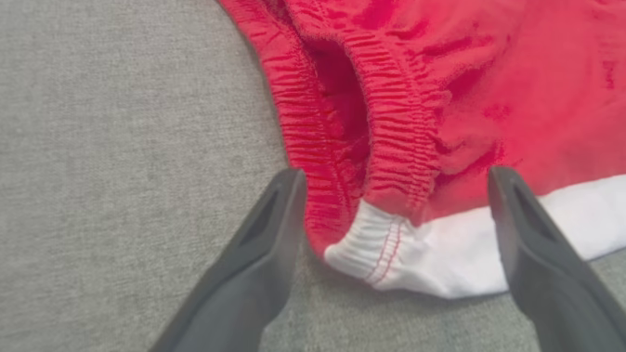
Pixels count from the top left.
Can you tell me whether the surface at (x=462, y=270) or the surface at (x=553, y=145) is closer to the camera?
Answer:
The surface at (x=462, y=270).
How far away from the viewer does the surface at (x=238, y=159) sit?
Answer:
6.3 inches.
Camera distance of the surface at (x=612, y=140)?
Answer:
6.4 inches.
